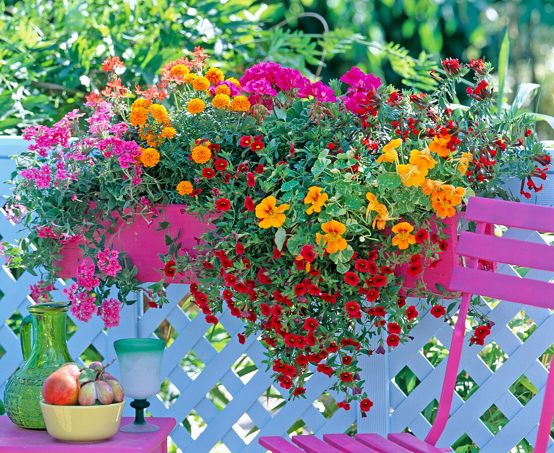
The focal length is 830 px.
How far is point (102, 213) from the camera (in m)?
1.71
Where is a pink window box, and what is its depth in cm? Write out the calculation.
Position in the image: (145, 243)
Endpoints: (55, 264), (212, 227)
Apparent size = √((212 − 55)² + (264 − 227)²) = 161 px
True size ≈ 33.6 cm
Distance = focal length × true size ÷ apparent size = 830 × 33.6 ÷ 161 = 173.2 cm
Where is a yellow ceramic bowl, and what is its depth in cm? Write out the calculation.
Position in the image: (82, 421)
Endpoints: (45, 422), (120, 421)
Apparent size = √((120 − 45)² + (422 − 421)²) = 75 px
True size ≈ 13.8 cm
Distance = focal length × true size ÷ apparent size = 830 × 13.8 ÷ 75 = 152.7 cm
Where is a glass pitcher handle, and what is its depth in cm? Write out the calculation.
Position in the image: (26, 336)
Endpoints: (25, 361), (26, 316)
Apparent size = √((26 − 25)² + (361 − 316)²) = 45 px
True size ≈ 9.3 cm
Distance = focal length × true size ÷ apparent size = 830 × 9.3 ÷ 45 = 171.5 cm
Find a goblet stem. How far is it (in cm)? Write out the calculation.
Position in the image: (139, 419)
Endpoints: (138, 432), (140, 399)
Apparent size = √((140 − 138)² + (432 − 399)²) = 33 px
True size ≈ 6.5 cm
Distance = focal length × true size ÷ apparent size = 830 × 6.5 ÷ 33 = 163.5 cm
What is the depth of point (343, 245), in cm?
149.1
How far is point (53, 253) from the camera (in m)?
1.73
